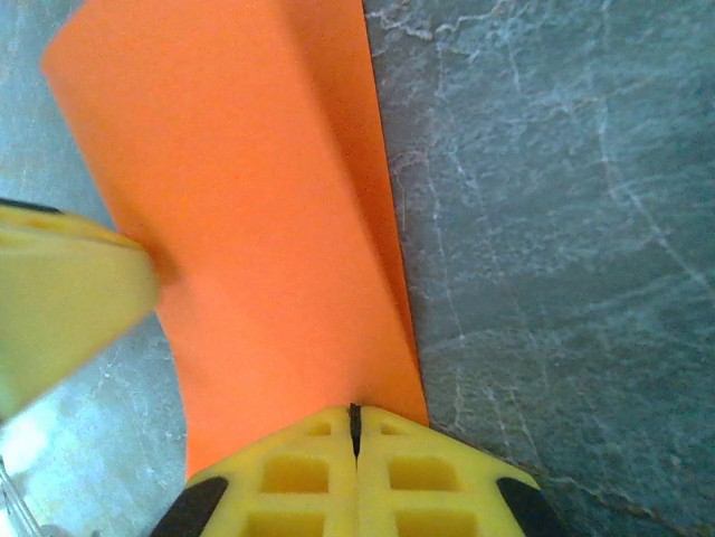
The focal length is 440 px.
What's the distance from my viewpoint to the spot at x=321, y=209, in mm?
Maybe 86 millimetres.
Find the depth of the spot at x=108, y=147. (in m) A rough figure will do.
Maybe 0.14 metres.
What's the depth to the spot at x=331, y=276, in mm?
88 millimetres or so.
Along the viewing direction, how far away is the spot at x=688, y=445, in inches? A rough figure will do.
That's 2 inches.
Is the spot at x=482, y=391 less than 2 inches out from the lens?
No.
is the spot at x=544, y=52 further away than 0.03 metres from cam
Yes.
